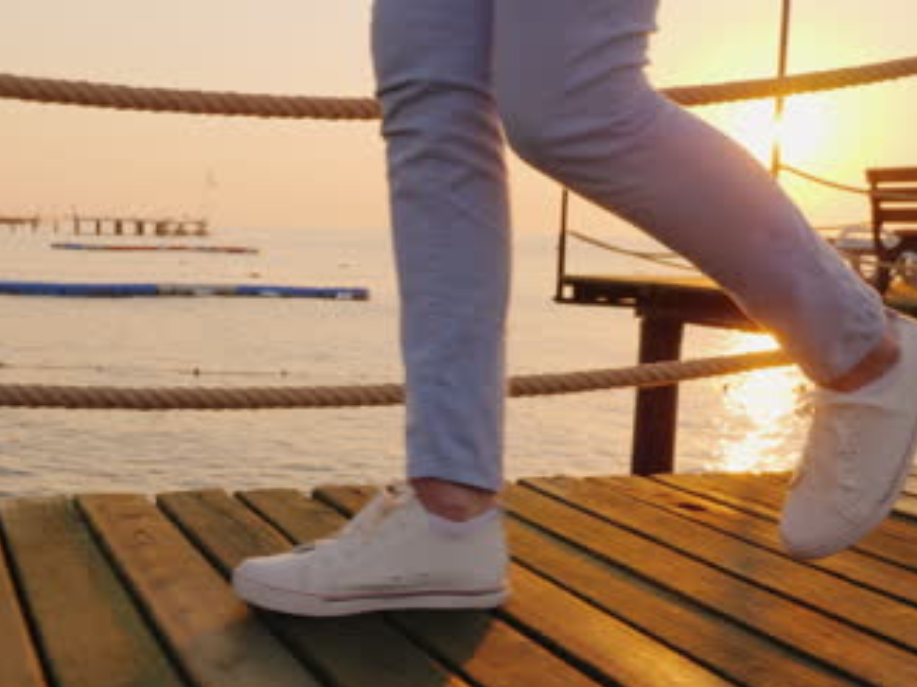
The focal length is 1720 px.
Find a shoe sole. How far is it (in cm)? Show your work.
Pixel: (364, 600)
Opposite edges: (239, 597), (503, 600)
Size in pixels = √((503 − 239)² + (600 − 597)²) = 264 px
Real size ≈ 25.9 cm
Distance = focal length × real size / size in pixels = 1720 × 25.9 / 264 = 168.7 cm
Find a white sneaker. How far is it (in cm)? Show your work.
Pixel: (381, 566)
Opposite edges: (234, 580), (506, 552)
Size in pixels = √((506 − 234)² + (580 − 552)²) = 273 px
Real size ≈ 26.7 cm
Distance = focal length × real size / size in pixels = 1720 × 26.7 / 273 = 168.2 cm
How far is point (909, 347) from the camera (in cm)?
161.5
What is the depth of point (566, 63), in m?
1.527
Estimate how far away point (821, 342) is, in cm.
158.5
